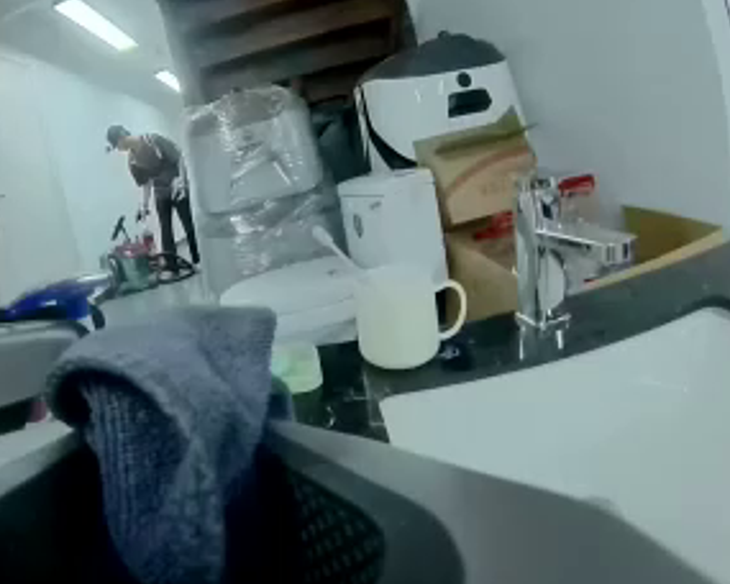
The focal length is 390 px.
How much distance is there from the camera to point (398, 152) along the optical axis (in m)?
1.345

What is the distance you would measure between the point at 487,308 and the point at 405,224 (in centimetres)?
29.2

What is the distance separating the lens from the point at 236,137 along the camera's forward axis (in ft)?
4.066

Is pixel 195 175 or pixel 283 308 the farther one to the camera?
pixel 195 175

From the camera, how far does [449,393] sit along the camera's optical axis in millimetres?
397

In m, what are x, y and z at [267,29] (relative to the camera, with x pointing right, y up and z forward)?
(-0.422, 1.435, 1.816)

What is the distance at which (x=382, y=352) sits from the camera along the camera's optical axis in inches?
16.88

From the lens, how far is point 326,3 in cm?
183.3

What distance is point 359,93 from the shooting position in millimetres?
1450

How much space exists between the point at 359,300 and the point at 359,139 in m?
1.447

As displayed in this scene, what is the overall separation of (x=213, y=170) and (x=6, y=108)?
1765 millimetres

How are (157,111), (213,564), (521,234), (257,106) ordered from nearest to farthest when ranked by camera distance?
(213,564) → (521,234) → (257,106) → (157,111)

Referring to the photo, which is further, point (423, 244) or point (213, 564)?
point (423, 244)

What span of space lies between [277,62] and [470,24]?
44.30 inches

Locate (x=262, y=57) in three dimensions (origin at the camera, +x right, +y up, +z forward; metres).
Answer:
(-0.510, 1.390, 2.017)

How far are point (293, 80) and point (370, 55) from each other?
49.2cm

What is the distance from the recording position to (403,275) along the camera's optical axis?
43.8cm

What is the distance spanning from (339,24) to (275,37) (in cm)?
36.3

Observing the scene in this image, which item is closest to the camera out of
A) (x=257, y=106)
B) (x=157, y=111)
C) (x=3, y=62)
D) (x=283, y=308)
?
(x=283, y=308)

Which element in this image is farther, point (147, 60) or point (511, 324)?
point (147, 60)

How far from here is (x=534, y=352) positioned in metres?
0.446

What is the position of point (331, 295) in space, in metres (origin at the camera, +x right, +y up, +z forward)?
(-0.085, -0.011, 1.054)

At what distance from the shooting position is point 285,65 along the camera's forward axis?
206.6 cm
